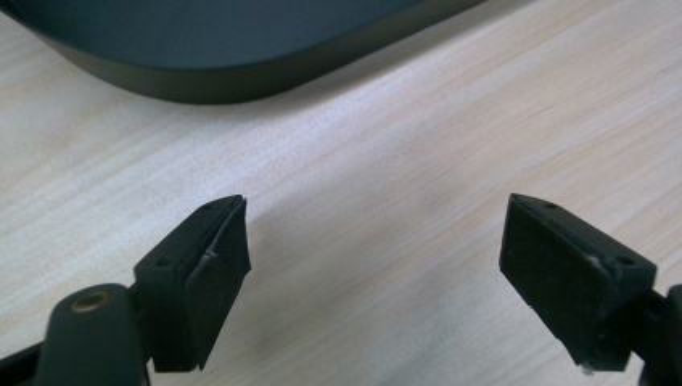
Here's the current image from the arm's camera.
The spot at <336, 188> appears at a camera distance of 5.0 in.
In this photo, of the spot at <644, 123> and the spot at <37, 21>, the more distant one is the spot at <644, 123>.
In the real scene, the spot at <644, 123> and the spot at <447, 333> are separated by 4.9 in, point to point.
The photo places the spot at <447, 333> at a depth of 5.1 in.
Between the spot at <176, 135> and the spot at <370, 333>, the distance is 3.9 in.
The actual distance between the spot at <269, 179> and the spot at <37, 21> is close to 3.7 in.
